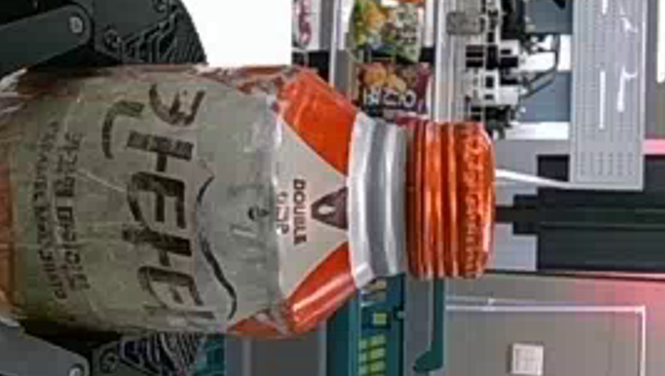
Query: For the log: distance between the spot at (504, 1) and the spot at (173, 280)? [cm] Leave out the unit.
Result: 941.8
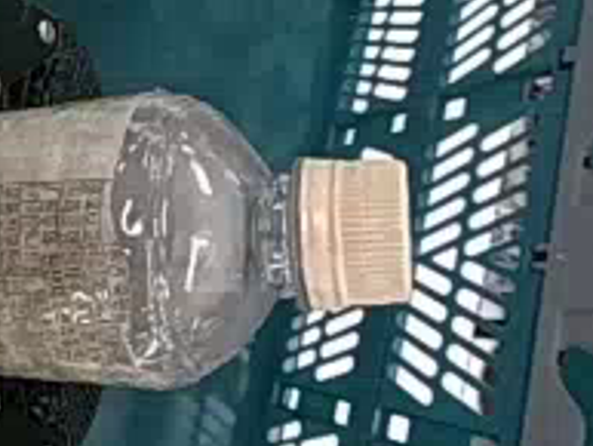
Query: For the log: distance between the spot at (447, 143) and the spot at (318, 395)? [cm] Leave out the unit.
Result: 16.2
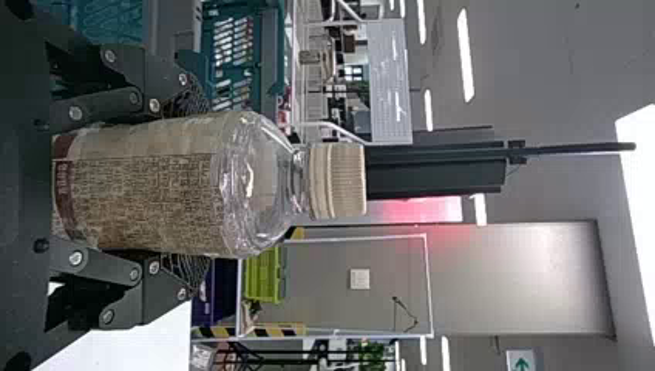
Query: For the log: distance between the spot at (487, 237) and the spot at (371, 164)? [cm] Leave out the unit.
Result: 112.4
